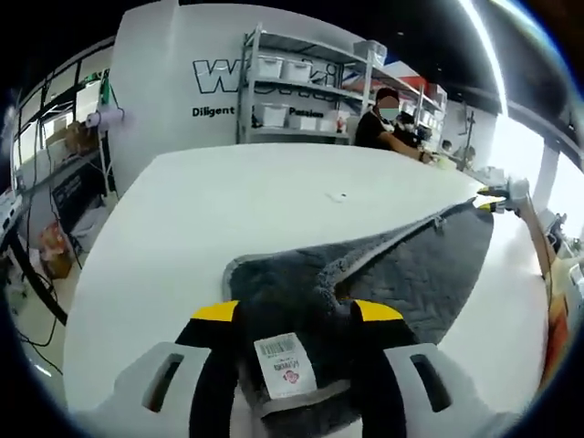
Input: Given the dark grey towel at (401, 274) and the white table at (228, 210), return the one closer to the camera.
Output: The dark grey towel.
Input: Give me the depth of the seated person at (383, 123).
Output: 141.7 centimetres.
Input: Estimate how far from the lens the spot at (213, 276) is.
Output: 18.7 centimetres.
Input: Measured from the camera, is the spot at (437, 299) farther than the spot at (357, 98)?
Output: No.
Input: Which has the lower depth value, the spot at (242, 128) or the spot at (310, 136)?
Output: The spot at (242, 128).
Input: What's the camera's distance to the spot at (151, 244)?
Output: 21.1 centimetres.
